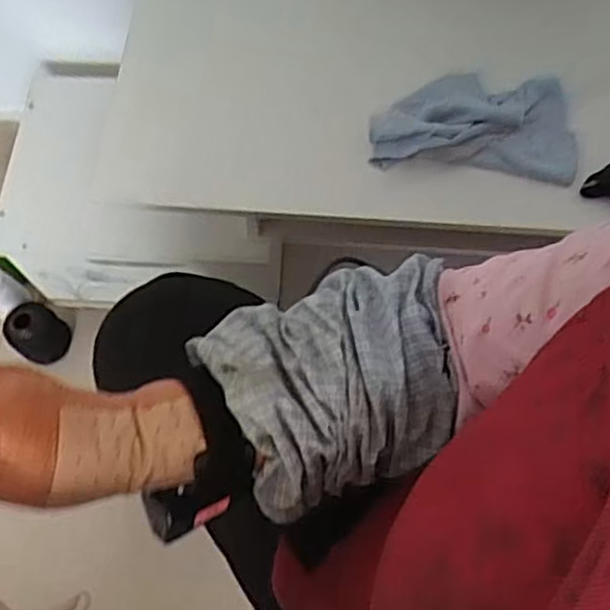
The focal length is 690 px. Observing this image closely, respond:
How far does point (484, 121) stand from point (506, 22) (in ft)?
0.714

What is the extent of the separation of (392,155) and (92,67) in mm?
505

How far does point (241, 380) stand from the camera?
35.7 centimetres

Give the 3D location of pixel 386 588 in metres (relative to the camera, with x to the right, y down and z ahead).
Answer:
(0.034, 0.119, 0.300)

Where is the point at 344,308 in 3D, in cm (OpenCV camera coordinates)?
(2.2, 0.1, 39.0)

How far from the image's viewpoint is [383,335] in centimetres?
38.4

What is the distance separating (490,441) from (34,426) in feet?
0.674

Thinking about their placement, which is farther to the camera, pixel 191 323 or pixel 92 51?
pixel 92 51

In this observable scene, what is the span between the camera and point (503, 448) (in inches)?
10.40

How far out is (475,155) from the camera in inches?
26.05

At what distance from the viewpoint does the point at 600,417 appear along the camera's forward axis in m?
0.243

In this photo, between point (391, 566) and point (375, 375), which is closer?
point (391, 566)

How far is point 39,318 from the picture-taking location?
95.1cm

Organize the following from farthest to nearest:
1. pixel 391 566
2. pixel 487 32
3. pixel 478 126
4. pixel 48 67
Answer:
pixel 48 67, pixel 487 32, pixel 478 126, pixel 391 566

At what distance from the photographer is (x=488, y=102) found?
68.3cm

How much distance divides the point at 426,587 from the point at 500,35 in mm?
717

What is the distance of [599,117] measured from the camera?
93.8 cm

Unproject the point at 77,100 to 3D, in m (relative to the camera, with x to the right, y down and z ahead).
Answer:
(-0.294, -0.264, 0.868)

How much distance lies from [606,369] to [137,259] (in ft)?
2.151

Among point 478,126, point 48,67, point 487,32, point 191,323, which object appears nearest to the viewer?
point 191,323

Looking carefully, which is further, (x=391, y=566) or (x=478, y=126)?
(x=478, y=126)

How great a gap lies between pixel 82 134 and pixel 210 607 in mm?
629

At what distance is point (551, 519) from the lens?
24.6cm
